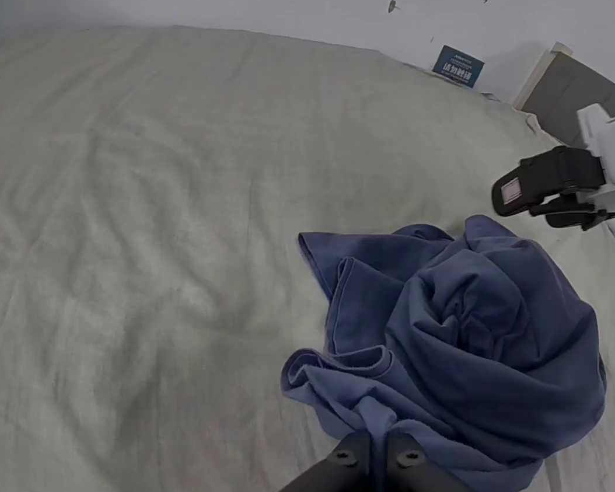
Q1. Estimate the camera's range to the spot at (330,479). (in cm)
A1. 7 cm

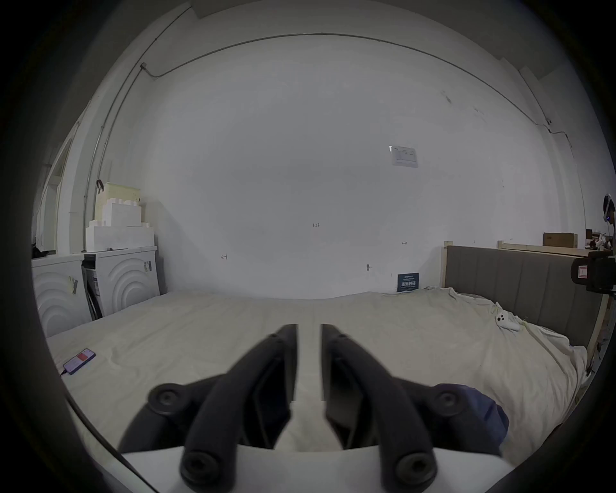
Q2. Estimate the camera's range to the spot at (167,198). (in cm)
A2. 118 cm

